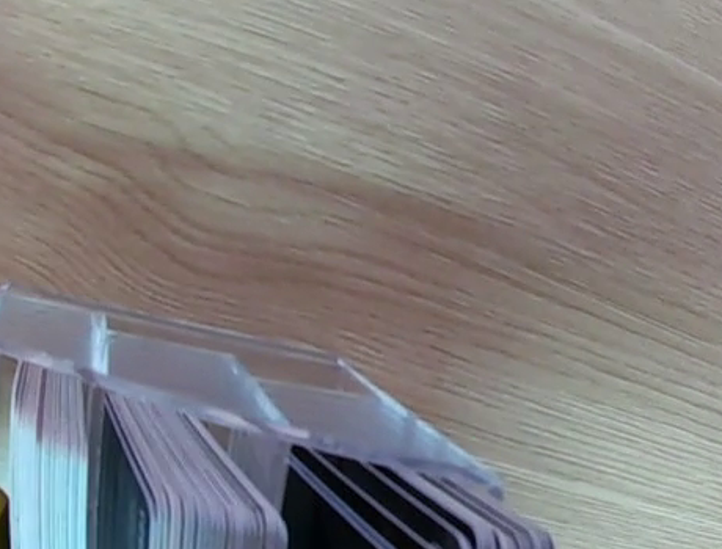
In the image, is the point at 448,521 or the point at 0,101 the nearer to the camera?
the point at 448,521

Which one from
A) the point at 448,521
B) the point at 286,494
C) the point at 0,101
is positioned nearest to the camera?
the point at 448,521

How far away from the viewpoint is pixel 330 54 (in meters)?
0.150

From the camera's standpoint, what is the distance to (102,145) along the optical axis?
14.9cm

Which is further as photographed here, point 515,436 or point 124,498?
point 515,436

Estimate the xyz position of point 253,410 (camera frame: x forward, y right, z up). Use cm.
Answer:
(11.1, -1.9, -2.3)

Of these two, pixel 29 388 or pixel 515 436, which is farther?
pixel 515 436

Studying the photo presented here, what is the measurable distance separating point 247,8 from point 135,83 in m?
0.032

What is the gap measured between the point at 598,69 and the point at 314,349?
0.098 meters

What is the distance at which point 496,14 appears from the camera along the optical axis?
15.2 centimetres

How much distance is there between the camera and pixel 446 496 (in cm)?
9.1

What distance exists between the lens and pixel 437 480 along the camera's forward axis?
0.096 meters

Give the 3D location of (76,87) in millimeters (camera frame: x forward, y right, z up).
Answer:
(148, -73, 47)

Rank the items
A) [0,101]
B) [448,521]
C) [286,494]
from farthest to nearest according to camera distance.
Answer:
[0,101], [286,494], [448,521]

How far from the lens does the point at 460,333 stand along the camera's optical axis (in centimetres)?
15.6

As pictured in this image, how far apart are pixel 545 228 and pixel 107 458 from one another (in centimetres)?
11.1

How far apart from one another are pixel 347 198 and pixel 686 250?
0.288 ft

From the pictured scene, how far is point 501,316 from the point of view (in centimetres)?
15.6

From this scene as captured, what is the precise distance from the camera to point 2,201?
5.84 inches

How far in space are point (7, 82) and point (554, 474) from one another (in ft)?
0.578

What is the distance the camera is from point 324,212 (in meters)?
0.153

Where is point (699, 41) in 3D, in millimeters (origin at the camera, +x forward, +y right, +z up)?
(154, 89, 65)
